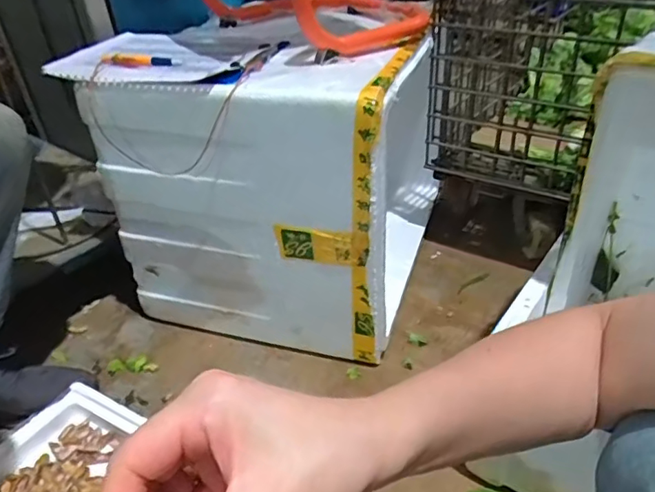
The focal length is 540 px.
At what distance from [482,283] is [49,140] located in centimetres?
108.2

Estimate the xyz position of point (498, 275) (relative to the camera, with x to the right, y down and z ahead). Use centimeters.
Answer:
(33.5, 5.7, 105.3)

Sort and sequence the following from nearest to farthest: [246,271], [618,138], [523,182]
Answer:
[618,138] → [246,271] → [523,182]

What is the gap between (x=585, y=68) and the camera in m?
1.33

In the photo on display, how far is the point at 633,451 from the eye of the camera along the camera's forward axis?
30.3cm

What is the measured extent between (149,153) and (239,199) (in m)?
0.15

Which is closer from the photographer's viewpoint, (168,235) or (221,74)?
(221,74)

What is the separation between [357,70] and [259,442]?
24.67 inches

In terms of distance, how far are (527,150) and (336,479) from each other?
0.99 meters

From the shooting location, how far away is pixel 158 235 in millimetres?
869

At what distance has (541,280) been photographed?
2.380 feet

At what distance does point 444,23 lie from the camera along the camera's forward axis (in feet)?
3.14

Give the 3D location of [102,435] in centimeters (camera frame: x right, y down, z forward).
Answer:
(-31.3, 26.4, 75.8)

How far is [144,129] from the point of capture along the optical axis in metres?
0.77

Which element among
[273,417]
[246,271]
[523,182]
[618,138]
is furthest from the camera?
[523,182]

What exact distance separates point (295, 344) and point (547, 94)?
84.0 cm

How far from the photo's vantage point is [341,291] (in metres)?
0.81

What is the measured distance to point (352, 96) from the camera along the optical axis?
645 millimetres

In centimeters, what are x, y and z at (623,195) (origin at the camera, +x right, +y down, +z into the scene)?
(41.8, -7.1, 75.4)

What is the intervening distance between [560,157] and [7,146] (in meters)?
0.91

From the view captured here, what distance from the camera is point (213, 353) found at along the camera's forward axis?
924 millimetres

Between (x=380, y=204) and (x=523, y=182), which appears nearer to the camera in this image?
(x=380, y=204)

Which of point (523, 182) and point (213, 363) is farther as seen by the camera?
point (523, 182)
